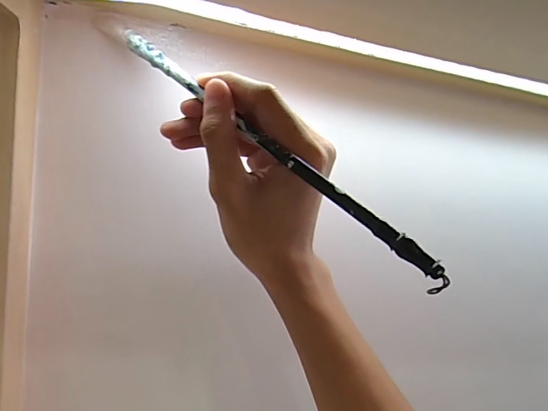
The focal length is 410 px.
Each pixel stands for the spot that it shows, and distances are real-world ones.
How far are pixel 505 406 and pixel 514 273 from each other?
0.533 metres

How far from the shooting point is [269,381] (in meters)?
0.362

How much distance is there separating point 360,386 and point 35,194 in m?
0.257

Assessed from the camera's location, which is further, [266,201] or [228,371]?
[228,371]

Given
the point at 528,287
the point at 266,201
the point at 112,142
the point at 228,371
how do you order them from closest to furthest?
the point at 266,201 < the point at 112,142 < the point at 228,371 < the point at 528,287

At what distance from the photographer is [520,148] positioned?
49.2cm

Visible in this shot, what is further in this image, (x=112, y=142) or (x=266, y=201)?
(x=112, y=142)

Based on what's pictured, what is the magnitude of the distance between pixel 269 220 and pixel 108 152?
0.484 feet

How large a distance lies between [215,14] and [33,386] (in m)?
0.300

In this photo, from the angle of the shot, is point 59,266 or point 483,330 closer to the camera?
point 59,266

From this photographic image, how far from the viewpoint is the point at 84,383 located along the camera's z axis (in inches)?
12.96

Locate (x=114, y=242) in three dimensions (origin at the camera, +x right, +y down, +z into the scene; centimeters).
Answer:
(-12.4, 2.9, 32.2)

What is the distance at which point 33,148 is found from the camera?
0.287 meters

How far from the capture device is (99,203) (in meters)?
0.315

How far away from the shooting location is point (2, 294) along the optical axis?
26.0cm

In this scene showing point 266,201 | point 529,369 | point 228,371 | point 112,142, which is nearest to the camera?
point 266,201

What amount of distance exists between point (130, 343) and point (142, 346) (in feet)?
0.033

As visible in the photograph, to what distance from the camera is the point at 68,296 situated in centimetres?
31.6

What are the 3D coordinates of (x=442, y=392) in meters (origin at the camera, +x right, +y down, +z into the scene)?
(0.521, 0.577, 1.285)

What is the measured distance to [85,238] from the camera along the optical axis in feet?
1.035

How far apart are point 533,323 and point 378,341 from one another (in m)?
0.573

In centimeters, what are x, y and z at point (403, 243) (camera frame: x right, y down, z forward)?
(6.0, 1.8, 19.4)

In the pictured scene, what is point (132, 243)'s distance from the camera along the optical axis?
326mm
